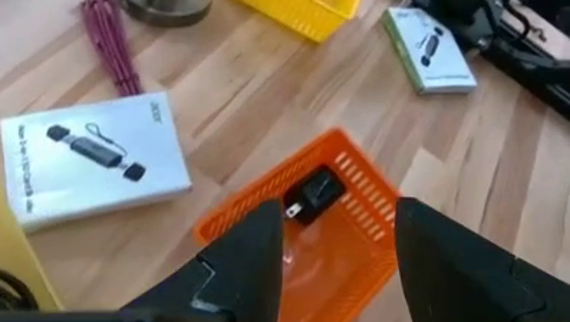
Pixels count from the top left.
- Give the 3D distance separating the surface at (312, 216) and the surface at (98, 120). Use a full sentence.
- Between the surface at (312, 216) and the surface at (98, 120), the distance is 18.1 cm.
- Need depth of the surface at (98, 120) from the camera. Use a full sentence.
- In camera coordinates, the surface at (98, 120) has a depth of 35.2 cm.
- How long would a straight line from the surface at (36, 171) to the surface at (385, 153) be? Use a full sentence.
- The actual distance between the surface at (36, 171) and the surface at (385, 153) is close to 30.9 cm.
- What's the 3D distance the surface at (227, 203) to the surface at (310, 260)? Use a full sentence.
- The direct distance between the surface at (227, 203) and the surface at (310, 260) works out to 10.0 cm.
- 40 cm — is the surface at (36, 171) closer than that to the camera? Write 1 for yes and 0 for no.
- 1
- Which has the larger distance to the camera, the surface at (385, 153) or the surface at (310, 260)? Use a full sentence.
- Ranking the surface at (385, 153) and the surface at (310, 260) by depth, the farther comes out as the surface at (385, 153).
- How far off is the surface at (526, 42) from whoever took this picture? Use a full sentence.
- The image puts the surface at (526, 42) at a depth of 62.3 cm.
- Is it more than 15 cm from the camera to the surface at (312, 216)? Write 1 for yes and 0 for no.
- 1
